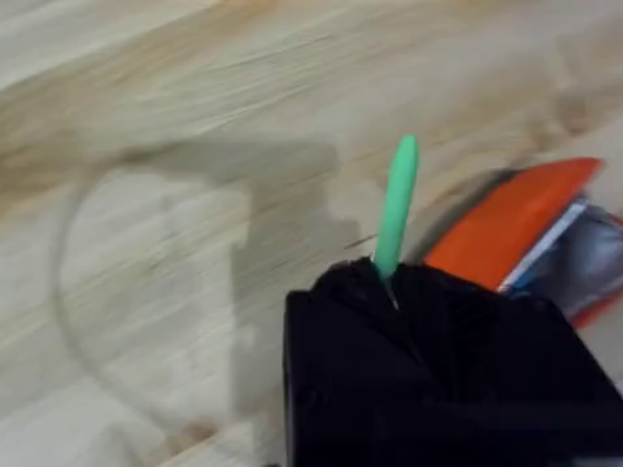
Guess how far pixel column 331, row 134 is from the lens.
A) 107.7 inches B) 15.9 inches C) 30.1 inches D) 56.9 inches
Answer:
B)
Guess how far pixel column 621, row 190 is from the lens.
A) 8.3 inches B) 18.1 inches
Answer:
B)
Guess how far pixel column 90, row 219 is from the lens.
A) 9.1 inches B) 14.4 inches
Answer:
B)
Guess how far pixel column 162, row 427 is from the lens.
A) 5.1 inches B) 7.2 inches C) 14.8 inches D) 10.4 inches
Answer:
C)
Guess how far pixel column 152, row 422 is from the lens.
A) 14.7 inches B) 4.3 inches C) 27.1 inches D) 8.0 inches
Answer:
A)
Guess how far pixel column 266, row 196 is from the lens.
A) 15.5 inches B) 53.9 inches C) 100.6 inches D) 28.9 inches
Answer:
A)
